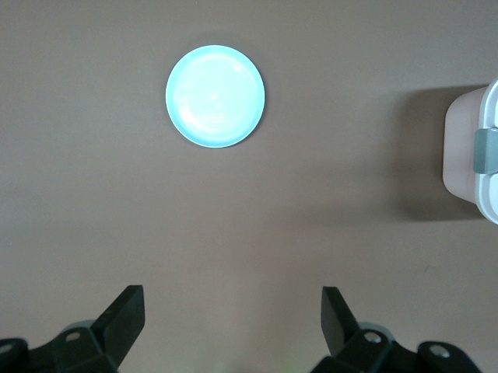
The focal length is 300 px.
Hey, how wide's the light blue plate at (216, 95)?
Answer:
about 18.6 cm
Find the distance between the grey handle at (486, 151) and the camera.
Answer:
about 42.3 cm
